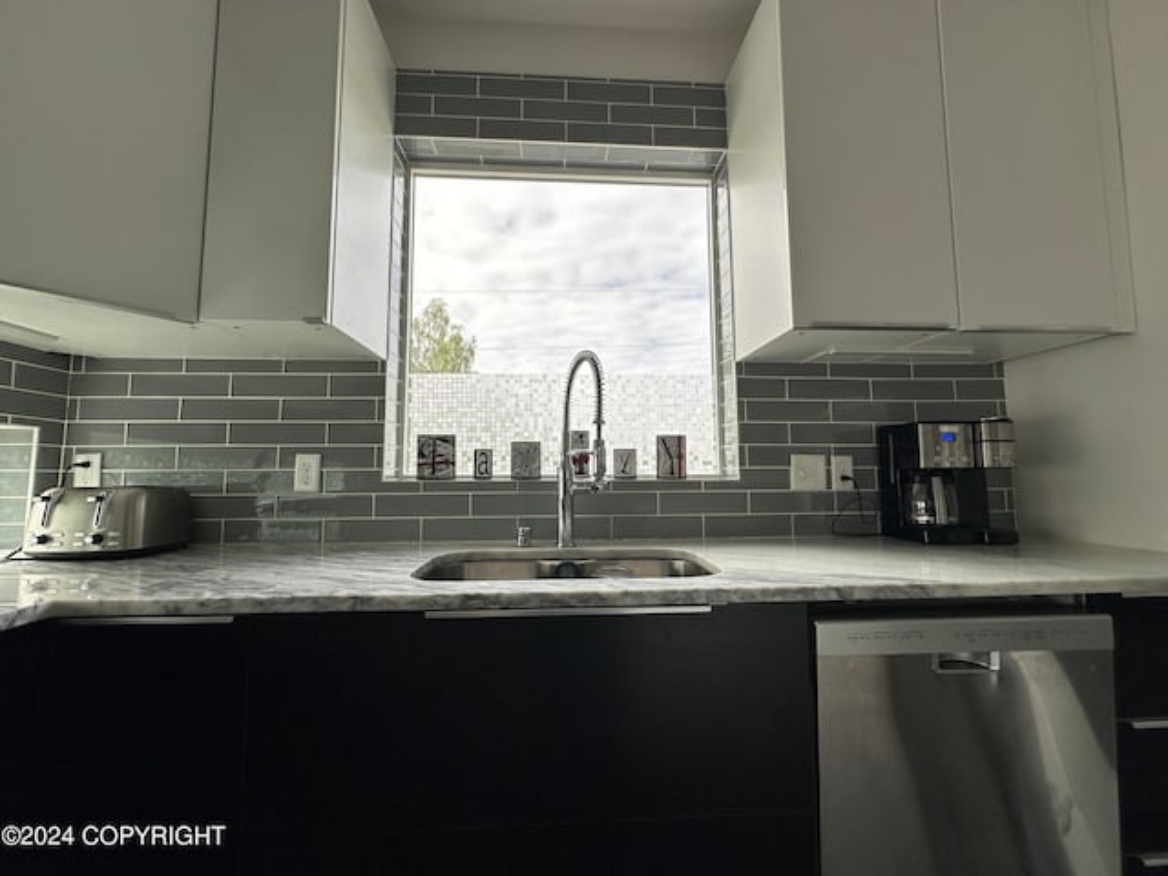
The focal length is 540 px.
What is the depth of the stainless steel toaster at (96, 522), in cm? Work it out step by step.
Opposite edges: (27, 522), (193, 522)
Real span ≈ 38.2 cm
Span in pixels = 193 - 27 = 166 px
Depth = focal length × real span / span in pixels = 540 × 38.2 / 166 = 124.3 cm
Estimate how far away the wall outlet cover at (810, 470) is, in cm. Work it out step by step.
Opposite edges: (789, 472), (827, 472)
Real span ≈ 11.8 cm
Span in pixels = 827 - 789 = 38 px
Depth = focal length × real span / span in pixels = 540 × 11.8 / 38 = 167.7 cm
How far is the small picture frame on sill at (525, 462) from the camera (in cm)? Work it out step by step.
Opposite edges: (525, 441), (525, 479)
Real span ≈ 11.8 cm
Span in pixels = 479 - 441 = 38 px
Depth = focal length × real span / span in pixels = 540 × 11.8 / 38 = 167.7 cm
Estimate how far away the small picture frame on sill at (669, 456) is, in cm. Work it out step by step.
Opposite edges: (671, 434), (671, 479)
Real span ≈ 13.9 cm
Span in pixels = 479 - 434 = 45 px
Depth = focal length × real span / span in pixels = 540 × 13.9 / 45 = 166.8 cm
